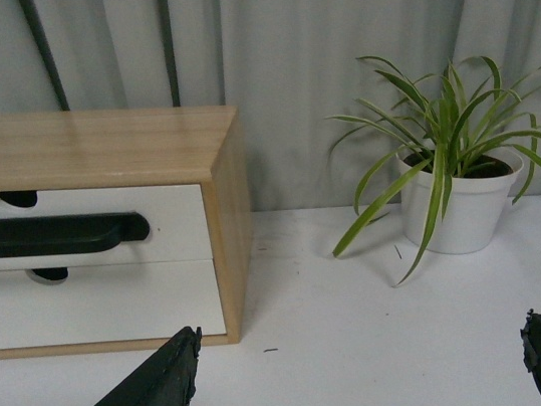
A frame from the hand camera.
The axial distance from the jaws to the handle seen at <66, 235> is 22.3cm.
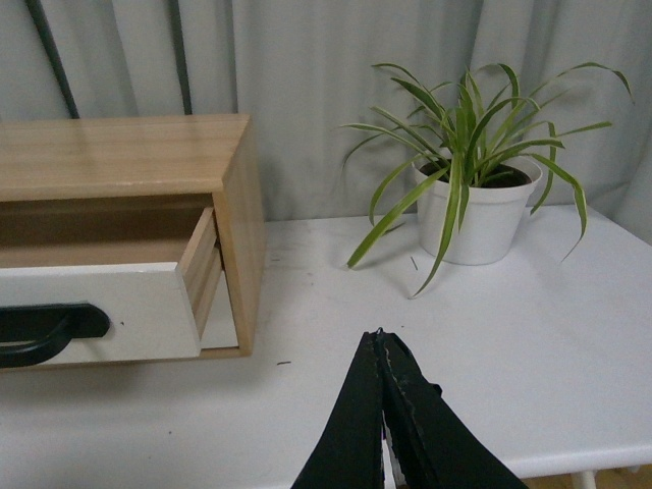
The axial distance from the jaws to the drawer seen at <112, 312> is 13.1cm.
